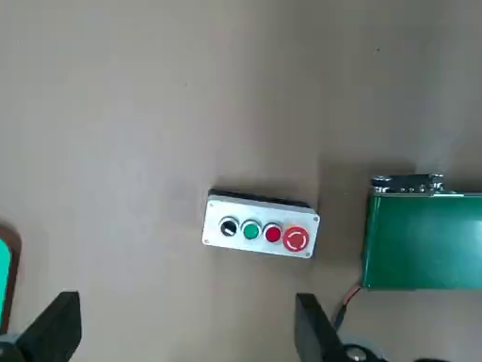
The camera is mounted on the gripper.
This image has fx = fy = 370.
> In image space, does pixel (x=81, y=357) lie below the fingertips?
Yes.
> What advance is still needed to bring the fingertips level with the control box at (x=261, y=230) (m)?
In the pointing direction, the distance still to close between the jaws and the control box at (x=261, y=230) is 0.388 m.
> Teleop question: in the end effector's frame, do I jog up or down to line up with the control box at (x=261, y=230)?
In the gripper frame, pointing straight at the control box at (x=261, y=230) requires the gripper to move down.
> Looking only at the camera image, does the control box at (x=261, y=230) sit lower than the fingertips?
No.
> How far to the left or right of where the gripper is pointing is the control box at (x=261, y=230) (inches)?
Compared with the fingertips, the control box at (x=261, y=230) sits off to the side by 3.1 in right.
